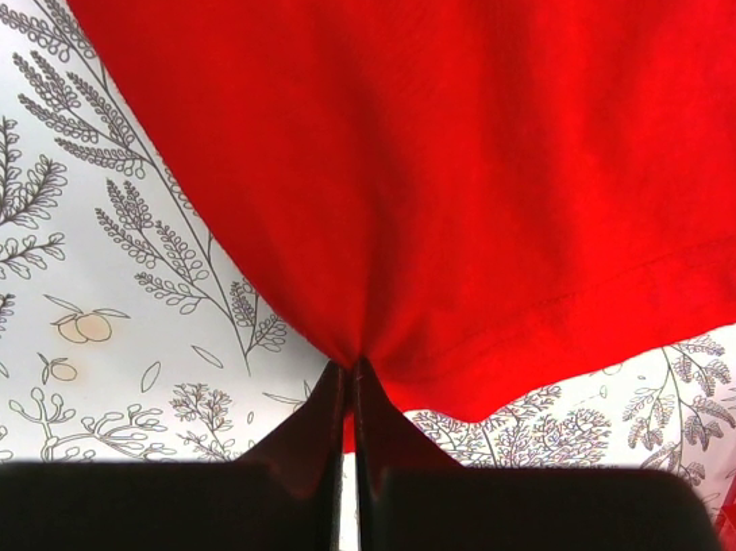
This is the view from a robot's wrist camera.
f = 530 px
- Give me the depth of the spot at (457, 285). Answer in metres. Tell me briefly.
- About 0.134 m from the camera.
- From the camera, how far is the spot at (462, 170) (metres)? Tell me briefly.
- About 0.117 m from the camera.
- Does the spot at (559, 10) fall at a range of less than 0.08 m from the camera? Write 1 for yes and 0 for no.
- 0
